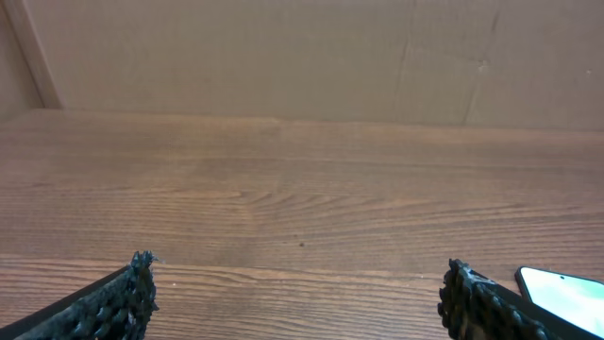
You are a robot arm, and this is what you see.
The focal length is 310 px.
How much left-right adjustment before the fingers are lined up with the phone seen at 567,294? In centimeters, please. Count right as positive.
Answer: +24.1
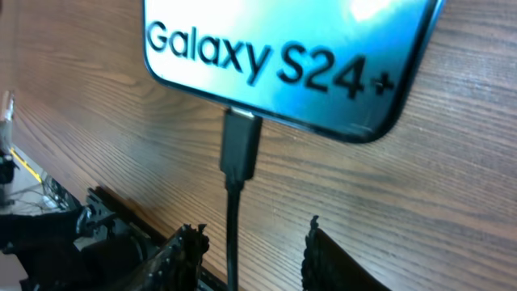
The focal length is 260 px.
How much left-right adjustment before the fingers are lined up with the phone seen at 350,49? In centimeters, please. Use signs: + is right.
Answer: +2.0
